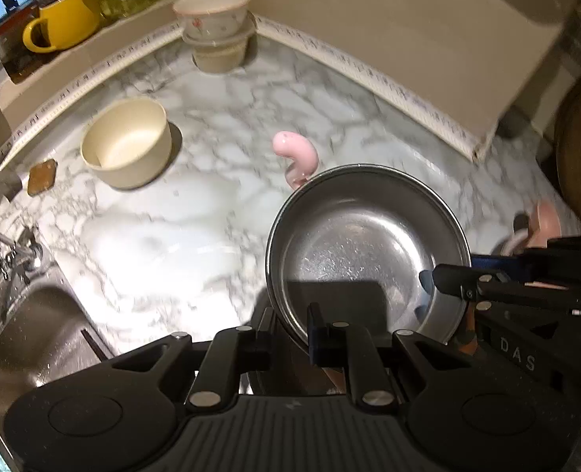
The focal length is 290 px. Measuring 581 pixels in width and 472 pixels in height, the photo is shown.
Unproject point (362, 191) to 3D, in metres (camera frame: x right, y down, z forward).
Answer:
(0.045, -0.028, 0.183)

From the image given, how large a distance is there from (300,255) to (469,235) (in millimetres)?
276

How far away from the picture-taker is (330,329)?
0.344 feet

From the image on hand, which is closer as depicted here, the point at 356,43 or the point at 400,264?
the point at 400,264

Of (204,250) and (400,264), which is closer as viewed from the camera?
(400,264)

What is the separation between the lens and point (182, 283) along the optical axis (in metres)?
0.28

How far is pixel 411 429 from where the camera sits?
0.151 ft

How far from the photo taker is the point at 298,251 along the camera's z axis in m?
0.18

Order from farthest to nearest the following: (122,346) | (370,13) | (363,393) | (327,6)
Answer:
(327,6)
(370,13)
(122,346)
(363,393)

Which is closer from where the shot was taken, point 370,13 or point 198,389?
point 198,389

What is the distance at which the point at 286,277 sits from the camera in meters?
0.17

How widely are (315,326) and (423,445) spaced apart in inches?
2.83

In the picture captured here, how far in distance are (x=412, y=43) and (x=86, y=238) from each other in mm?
450

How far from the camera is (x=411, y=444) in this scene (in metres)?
0.04

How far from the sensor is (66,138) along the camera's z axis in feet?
1.11

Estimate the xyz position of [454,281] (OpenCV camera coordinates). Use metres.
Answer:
(0.095, 0.027, 0.152)

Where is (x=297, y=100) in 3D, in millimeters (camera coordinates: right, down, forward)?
(10, -198, 401)

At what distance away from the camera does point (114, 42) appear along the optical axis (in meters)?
0.31

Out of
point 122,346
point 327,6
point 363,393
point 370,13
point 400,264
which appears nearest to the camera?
point 363,393

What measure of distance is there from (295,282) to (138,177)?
0.23 m

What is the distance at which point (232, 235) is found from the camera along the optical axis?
0.998ft

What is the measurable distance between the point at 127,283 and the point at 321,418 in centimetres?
28.1

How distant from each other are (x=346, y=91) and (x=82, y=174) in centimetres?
38.7
